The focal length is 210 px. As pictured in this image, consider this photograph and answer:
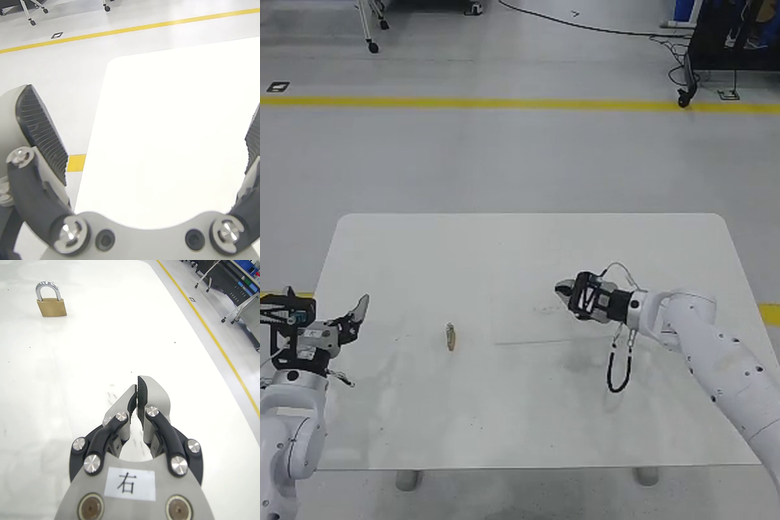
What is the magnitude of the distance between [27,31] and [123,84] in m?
2.875

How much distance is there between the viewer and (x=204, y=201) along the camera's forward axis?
27.2 cm

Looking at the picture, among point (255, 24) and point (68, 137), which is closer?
point (68, 137)

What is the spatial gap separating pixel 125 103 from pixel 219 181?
0.210 m

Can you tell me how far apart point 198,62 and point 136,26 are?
1.938m

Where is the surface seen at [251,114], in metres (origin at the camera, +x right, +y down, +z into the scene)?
(0.191, -0.023, 0.315)

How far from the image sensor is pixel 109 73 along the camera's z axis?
462 millimetres

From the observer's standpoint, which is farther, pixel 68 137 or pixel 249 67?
pixel 68 137

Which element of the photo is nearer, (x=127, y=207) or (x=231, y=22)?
(x=127, y=207)

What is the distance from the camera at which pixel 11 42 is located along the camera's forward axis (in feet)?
8.486

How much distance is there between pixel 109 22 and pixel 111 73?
84.81 inches

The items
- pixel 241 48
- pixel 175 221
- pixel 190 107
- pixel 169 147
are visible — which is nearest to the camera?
pixel 175 221

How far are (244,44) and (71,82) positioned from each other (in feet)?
5.129

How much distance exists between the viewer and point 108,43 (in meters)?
2.001

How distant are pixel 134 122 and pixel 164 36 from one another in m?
1.741

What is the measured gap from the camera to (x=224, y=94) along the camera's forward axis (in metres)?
0.351

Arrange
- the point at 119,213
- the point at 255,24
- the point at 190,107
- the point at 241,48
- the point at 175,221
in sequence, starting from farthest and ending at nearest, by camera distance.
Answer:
the point at 255,24
the point at 241,48
the point at 190,107
the point at 119,213
the point at 175,221

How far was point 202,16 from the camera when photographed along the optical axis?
193.5 cm

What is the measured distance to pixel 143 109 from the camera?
0.380 meters

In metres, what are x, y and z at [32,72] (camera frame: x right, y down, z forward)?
(-0.917, -0.535, 2.022)

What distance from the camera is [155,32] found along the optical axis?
76.33 inches

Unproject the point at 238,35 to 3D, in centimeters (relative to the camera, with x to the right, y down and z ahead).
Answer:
(92.2, -79.3, 160.5)

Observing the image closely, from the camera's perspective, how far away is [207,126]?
32.7cm
